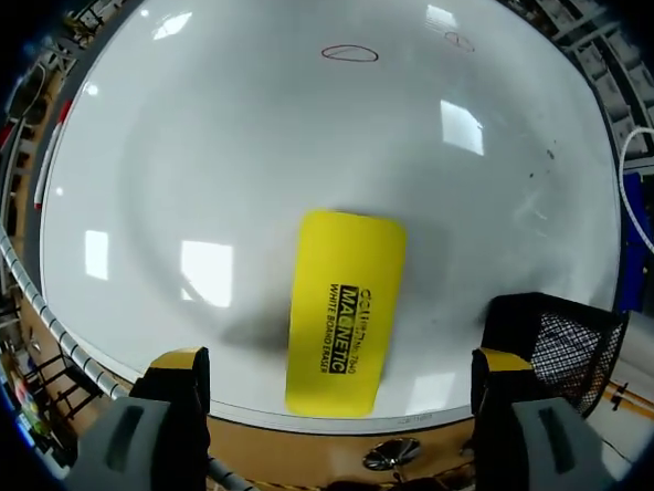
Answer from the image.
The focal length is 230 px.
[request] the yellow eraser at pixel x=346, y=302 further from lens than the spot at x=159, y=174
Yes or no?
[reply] No.
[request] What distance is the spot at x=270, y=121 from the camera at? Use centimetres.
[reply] Roughly 12.5 centimetres from the viewpoint.
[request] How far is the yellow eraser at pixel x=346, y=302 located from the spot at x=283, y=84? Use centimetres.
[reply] I'd say 13.8 centimetres.
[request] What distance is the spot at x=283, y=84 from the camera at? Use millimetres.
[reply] Around 124 millimetres.
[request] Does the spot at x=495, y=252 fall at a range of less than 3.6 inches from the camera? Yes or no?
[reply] No.
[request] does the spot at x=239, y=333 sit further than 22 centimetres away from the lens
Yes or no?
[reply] No.
